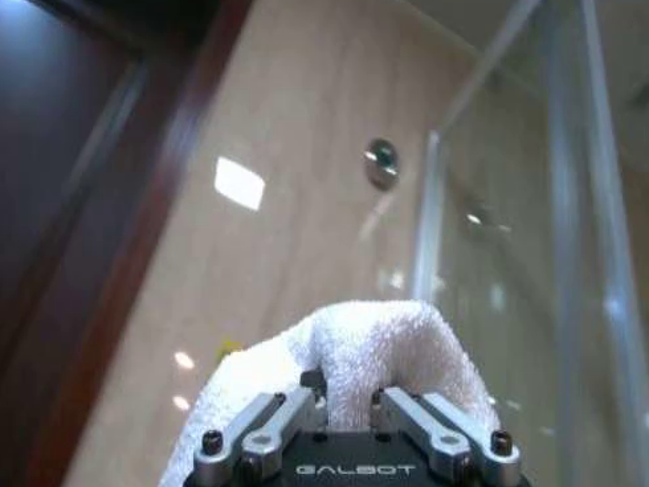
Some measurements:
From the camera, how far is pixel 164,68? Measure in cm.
Pixel 164,68 appears at a camera distance of 105.3 centimetres.
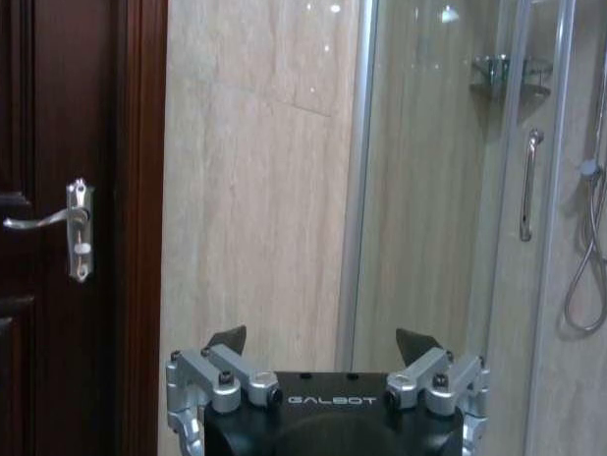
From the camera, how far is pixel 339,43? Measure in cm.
Pixel 339,43 appears at a camera distance of 86.0 centimetres.
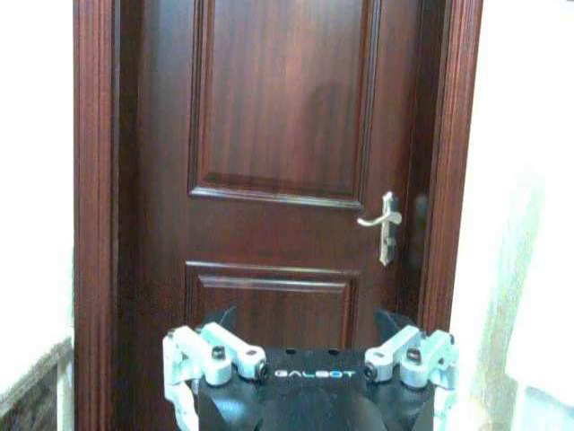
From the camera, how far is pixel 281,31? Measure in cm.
Pixel 281,31 appears at a camera distance of 71.8 centimetres.
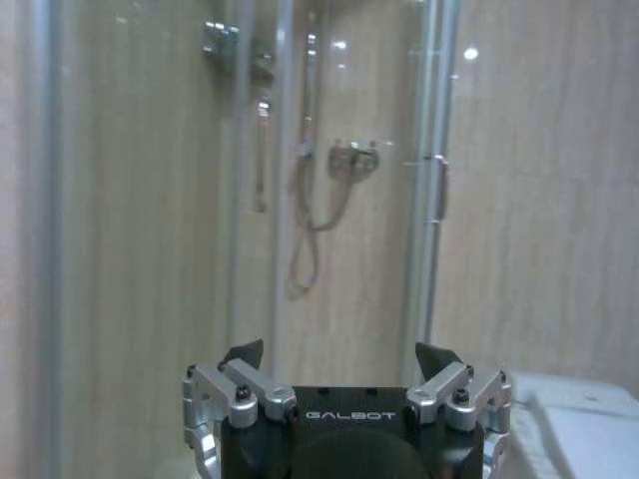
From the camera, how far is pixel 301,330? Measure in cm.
Pixel 301,330 appears at a camera distance of 144.2 centimetres.
